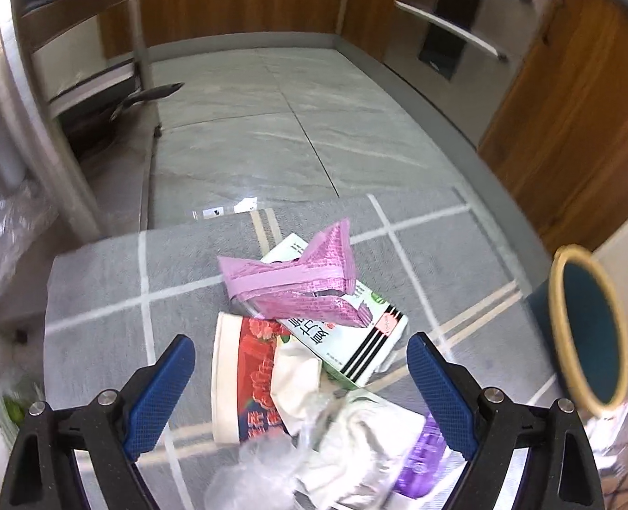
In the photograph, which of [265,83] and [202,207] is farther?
[265,83]

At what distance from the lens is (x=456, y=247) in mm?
294

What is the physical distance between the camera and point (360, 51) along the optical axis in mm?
1072

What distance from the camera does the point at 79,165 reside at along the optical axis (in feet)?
1.432

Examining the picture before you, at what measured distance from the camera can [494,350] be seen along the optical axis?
23.3 centimetres

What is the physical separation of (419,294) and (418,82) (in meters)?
0.899

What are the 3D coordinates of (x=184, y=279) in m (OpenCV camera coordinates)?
(-0.111, 0.021, 0.227)

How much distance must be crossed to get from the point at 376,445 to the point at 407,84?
108.7 cm

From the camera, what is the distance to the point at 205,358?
197mm

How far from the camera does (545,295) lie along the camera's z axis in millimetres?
284

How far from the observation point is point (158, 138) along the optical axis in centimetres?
67.2

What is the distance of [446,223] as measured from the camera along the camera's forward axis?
31.1cm

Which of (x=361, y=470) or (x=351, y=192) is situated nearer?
(x=361, y=470)

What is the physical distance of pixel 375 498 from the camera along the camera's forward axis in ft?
0.494

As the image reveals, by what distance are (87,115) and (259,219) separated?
1.726 ft

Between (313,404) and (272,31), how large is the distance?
1.548m

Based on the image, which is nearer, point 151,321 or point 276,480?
point 276,480

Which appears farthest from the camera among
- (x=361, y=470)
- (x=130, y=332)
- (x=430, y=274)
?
(x=430, y=274)

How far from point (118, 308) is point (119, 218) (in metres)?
0.263

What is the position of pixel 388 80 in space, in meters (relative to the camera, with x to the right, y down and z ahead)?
(0.309, -0.713, 0.979)

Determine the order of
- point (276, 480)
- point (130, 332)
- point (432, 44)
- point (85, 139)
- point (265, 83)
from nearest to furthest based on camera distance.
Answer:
point (276, 480) < point (130, 332) < point (85, 139) < point (432, 44) < point (265, 83)

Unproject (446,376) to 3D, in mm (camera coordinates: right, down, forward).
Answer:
(43, 39, 78)

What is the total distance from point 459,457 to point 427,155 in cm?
81.7
